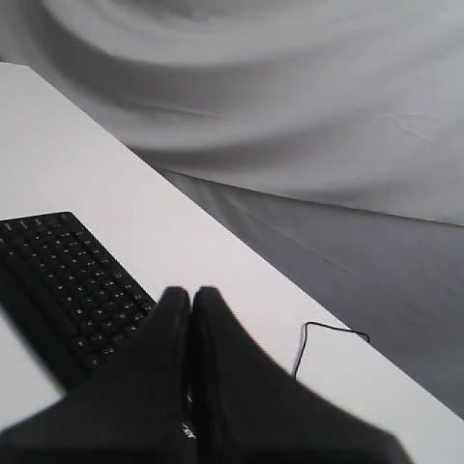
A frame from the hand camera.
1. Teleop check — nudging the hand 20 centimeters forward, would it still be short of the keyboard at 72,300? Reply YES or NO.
YES.
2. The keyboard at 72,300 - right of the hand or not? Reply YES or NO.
NO.
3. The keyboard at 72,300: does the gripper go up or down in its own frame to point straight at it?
Down.
